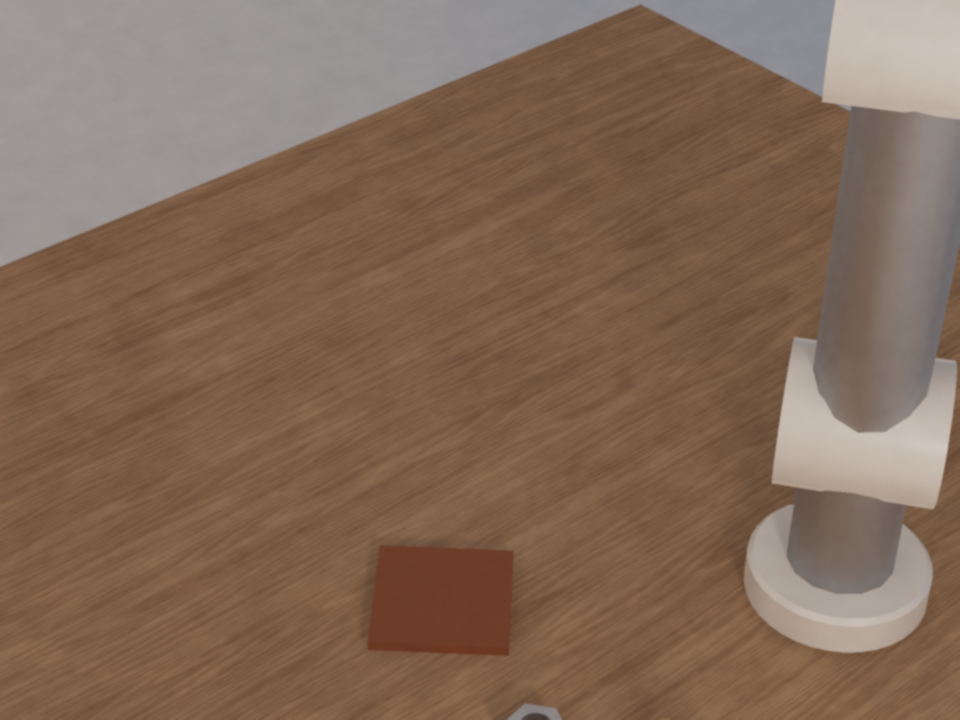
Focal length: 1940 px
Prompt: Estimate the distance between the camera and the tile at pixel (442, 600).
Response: 1.47 meters.

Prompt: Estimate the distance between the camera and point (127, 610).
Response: 1.47 meters.

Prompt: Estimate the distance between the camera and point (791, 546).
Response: 1.46 meters.

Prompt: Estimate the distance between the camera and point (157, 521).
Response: 1.55 meters.

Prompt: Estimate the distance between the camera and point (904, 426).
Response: 1.34 meters.

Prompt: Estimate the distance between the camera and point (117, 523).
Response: 1.54 meters.

